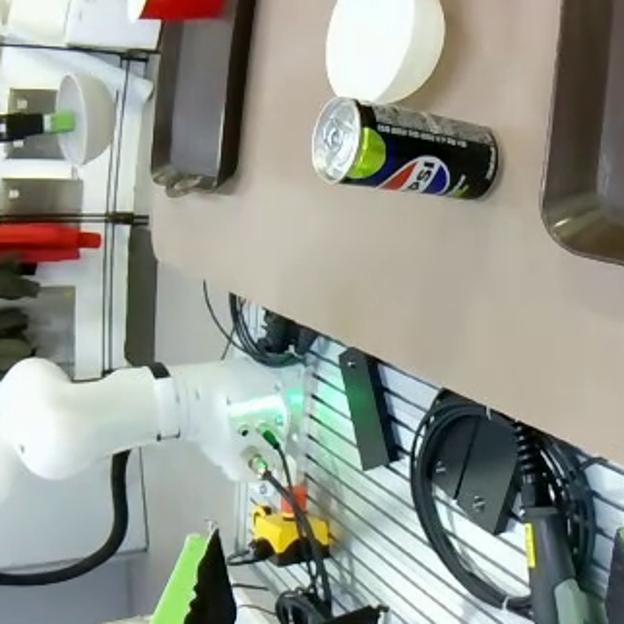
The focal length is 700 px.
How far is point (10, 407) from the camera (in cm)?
80.7
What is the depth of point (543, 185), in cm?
38.7
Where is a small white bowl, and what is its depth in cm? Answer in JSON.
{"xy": [386, 30], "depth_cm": 46.0}
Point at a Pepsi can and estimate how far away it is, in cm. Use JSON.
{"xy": [365, 146], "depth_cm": 38.8}
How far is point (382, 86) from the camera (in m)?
0.469
